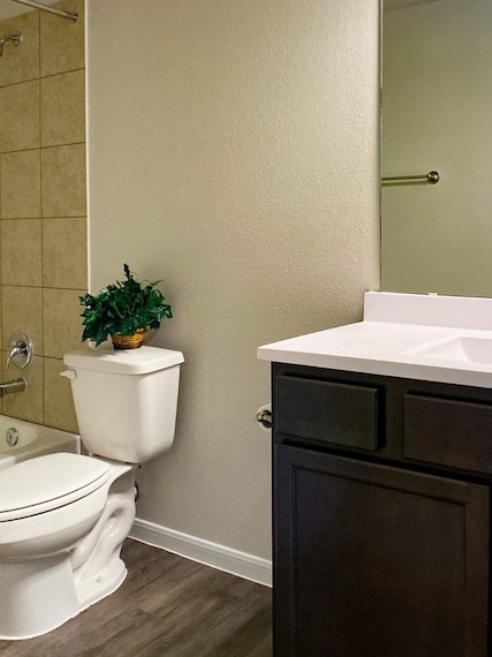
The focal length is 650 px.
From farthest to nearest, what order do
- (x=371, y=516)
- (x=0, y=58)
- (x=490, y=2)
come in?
(x=0, y=58) > (x=490, y=2) > (x=371, y=516)

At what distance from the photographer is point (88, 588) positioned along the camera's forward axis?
6.92ft

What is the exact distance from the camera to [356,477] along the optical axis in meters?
1.32

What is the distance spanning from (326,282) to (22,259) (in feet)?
4.88

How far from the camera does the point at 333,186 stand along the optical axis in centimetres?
189

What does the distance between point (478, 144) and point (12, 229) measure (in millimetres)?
1995

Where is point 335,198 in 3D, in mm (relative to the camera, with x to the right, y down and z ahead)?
(265, -381, 1891)

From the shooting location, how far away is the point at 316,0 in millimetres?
1871

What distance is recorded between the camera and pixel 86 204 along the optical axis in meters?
2.55

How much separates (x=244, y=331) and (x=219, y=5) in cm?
105

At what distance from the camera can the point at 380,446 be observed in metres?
1.28

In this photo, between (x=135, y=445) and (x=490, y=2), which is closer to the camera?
(x=490, y=2)

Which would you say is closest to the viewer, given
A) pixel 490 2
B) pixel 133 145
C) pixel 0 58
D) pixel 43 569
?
pixel 490 2

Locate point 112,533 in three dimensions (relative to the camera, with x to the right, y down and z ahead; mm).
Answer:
(-442, 680, 2219)

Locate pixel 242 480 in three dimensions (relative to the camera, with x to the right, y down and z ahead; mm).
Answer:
(-9, 506, 2192)

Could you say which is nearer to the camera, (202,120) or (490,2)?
(490,2)

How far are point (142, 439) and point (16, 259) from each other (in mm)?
1134

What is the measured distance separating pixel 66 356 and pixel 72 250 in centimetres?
56

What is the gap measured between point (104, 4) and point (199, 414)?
154 centimetres

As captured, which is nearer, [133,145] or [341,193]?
[341,193]

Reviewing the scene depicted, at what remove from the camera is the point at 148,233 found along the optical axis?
2.36 metres

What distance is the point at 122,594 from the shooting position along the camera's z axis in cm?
213

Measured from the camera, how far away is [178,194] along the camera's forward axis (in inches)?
88.9
